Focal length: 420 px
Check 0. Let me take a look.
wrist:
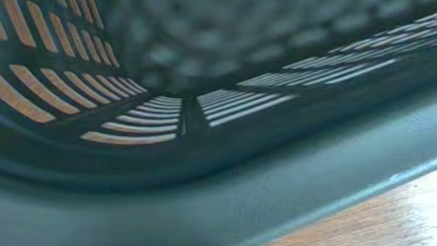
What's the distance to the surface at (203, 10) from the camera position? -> Roughly 32.8 centimeters.
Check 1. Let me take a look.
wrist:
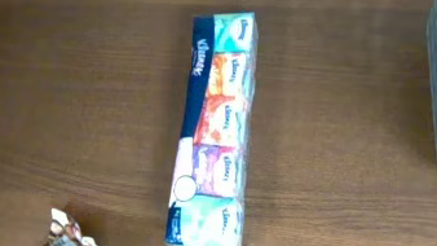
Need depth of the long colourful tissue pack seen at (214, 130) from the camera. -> Roughly 45.1 centimeters.
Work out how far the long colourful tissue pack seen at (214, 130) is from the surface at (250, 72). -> Roughly 8.4 centimeters.
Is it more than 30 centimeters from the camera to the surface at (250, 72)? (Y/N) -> Y.
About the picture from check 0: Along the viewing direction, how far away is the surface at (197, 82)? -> Roughly 32.7 centimeters.
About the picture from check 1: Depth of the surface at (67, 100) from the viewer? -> Roughly 57.2 centimeters.
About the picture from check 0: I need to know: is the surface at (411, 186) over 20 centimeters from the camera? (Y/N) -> Y.
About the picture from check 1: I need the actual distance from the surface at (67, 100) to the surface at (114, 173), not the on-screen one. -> Roughly 12.8 centimeters.
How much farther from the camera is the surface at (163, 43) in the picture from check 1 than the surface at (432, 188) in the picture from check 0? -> 20.2 centimeters.
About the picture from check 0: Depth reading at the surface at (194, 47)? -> Roughly 32.7 centimeters.
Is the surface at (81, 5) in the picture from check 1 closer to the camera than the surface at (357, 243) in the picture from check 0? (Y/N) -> N.
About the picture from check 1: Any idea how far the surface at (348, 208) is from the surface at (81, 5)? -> Roughly 46.2 centimeters.
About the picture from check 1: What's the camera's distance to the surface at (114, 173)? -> Roughly 52.3 centimeters.
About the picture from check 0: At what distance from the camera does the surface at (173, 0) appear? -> Roughly 32.7 centimeters.
